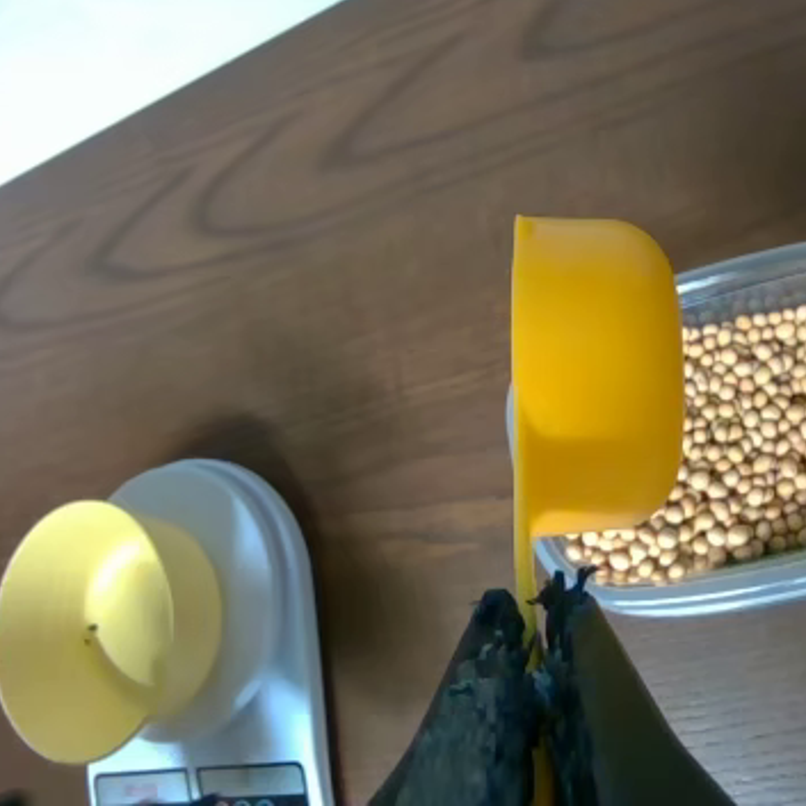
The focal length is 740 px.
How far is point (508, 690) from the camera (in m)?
0.072
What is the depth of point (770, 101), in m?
0.352
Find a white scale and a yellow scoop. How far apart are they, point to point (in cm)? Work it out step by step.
White scale: pixel (240, 750), depth ~ 37.3 cm
Yellow scoop: pixel (103, 626), depth ~ 39.3 cm
Gap in the image plane ~ 9.8 cm
Depth gap = 39.3 - 37.3 = 2.0 cm
Total distance = sqrt(gap in the image plane**2 + depth gap**2) = sqrt(9.8**2 + 2.0**2) = 10.0 cm
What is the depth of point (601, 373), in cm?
9.9
